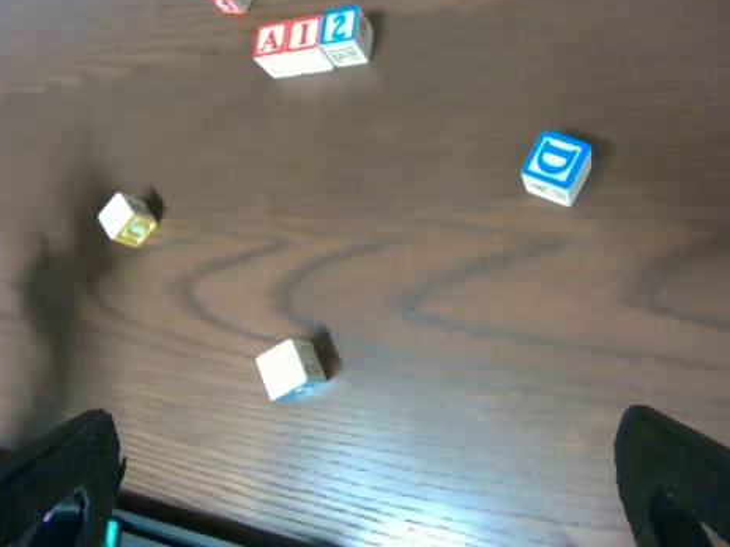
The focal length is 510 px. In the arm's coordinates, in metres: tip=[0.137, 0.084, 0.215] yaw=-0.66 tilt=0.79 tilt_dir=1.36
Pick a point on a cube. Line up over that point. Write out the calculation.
Cube: pixel (128, 221)
Going straight down, the gripper lands at: (519, 417)
Error right in the image ~ -0.297 m
Error up in the image ~ 0.152 m
Image right, in the arm's axes = (cos(yaw), sin(yaw)) = (cos(-0.66), sin(-0.66)) = (0.790, -0.613)
Image up, in the arm's axes = (-sin(yaw), cos(yaw)) = (0.613, 0.790)
Move = error right * image right + error up * image up = -0.297 * (0.790, -0.613) + 0.152 * (0.613, 0.790) = (-0.141, 0.302) m
New position = tip + move = (0.137, 0.084) + (-0.141, 0.302) = (-0.004, 0.386) m
Length of the move = sqrt((-0.141)**2 + 0.302**2) = 0.333 m
Lined up to begin with (within 0.02 m)? 0.333 >= 0.02, so no
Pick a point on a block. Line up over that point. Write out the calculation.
Block: pixel (558, 163)
Going straight down, the gripper lands at: (519, 417)
Error right in the image ~ 0.036 m
Error up in the image ~ 0.138 m
Image right, in the arm's axes = (cos(yaw), sin(yaw)) = (cos(-0.66), sin(-0.66)) = (0.790, -0.613)
Image up, in the arm's axes = (-sin(yaw), cos(yaw)) = (0.613, 0.790)
Move = error right * image right + error up * image up = 0.036 * (0.790, -0.613) + 0.138 * (0.613, 0.790) = (0.113, 0.087) m
New position = tip + move = (0.137, 0.084) + (0.113, 0.087) = (0.250, 0.171) m
Length of the move = sqrt(0.113**2 + 0.087**2) = 0.143 m
Lined up to begin with (within 0.02 m)? 0.143 >= 0.02, so no
